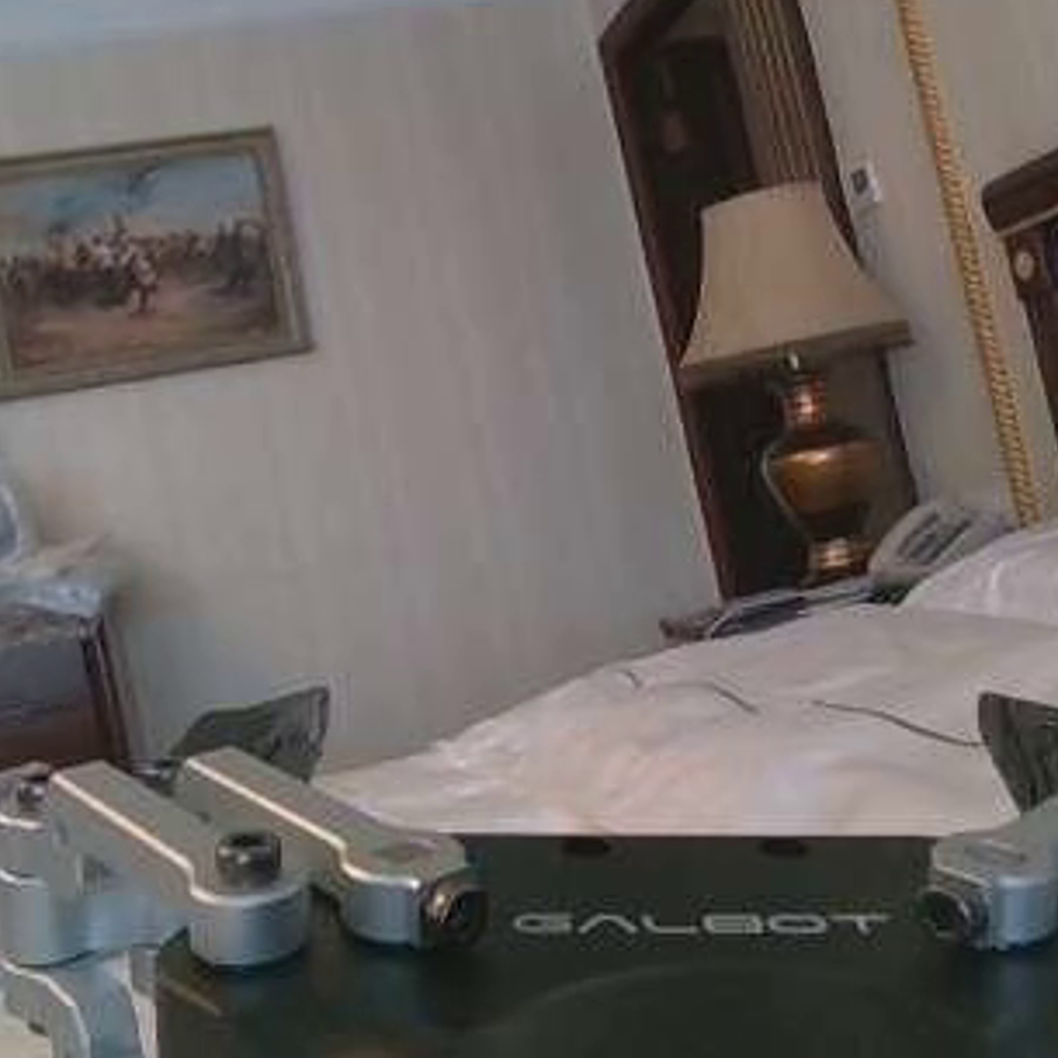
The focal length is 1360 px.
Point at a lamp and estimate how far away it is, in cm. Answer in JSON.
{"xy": [792, 300], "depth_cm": 237.9}
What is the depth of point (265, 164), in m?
3.63
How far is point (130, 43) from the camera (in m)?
3.58
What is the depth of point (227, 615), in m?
3.46
